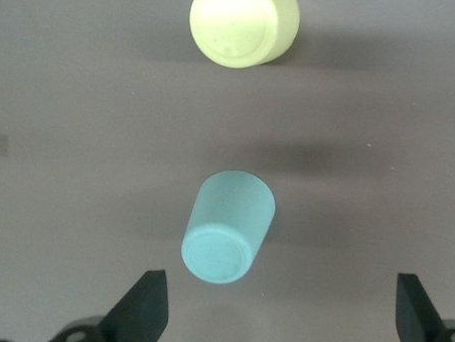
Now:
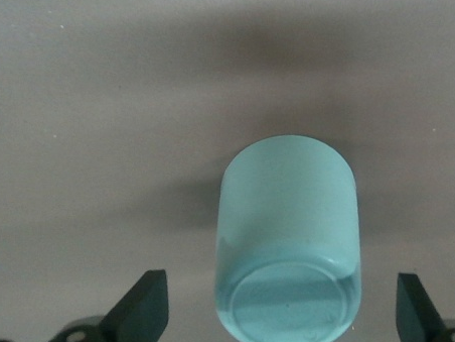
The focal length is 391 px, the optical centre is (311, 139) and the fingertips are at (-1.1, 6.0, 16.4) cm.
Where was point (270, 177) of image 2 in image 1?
[223, 193]
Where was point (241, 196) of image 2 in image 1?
[206, 199]
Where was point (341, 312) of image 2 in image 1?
[241, 265]
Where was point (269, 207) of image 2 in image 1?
[217, 207]
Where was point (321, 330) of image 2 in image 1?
[230, 272]
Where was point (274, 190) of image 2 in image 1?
[222, 200]
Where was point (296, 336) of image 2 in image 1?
[217, 273]
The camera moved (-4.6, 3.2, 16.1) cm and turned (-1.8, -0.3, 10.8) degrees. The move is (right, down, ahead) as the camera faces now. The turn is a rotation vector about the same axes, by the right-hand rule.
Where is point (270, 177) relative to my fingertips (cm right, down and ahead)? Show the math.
Match in image 1: (223, 193)
Lens distortion: small
Corrected for the turn = (223, 193) rotated by (1.8, 0.3, -10.8) degrees = (236, 196)
Disparity in x = 236 - 270 = -34 px
Pixels from centre = 236 - 311 = -75 px
Depth = (focal length * move right - pixels from centre * move ahead) / disparity = (391 * (-4.6) - (-75) * 16.1) / (-34) = (-1798.6 - (-1207.5)) / (-34) = -591.1 / (-34) = 17.4 cm
Right of the camera = (x - centre x) * depth / focal length = (270 - 311) * 17.4 / 391 = -1.8 cm
Down from the camera = (y - centre y) * depth / focal length = (177 - 139) * 17.4 / 391 = 1.7 cm
Offset = (right, down, depth) - fingertips = (-1.8, 1.7, 17.4) - (-1.1, 6.0, 16.4) = (-0.7, -4.3, 1.0) cm
Would the fingertips close on that exact spot? no
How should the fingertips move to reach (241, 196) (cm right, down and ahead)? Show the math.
Match in image 1: (206, 199)
Lens distortion: small, but the point shifts too little to triangulate reliably
Depth by eye ≈ 17.4 cm
Right of the camera = (x - centre x) * depth / focal length = (241 - 311) * 17.4 / 391 = -3.1 cm
Down from the camera = (y - centre y) * depth / focal length = (196 - 139) * 17.4 / 391 = 2.5 cm
Offset = (right, down, depth) - fingertips = (-3.1, 2.5, 17.4) - (-1.1, 6.0, 16.4) = (-2.0, -3.5, 1.0) cm
Would the fingertips close on that exact spot? no
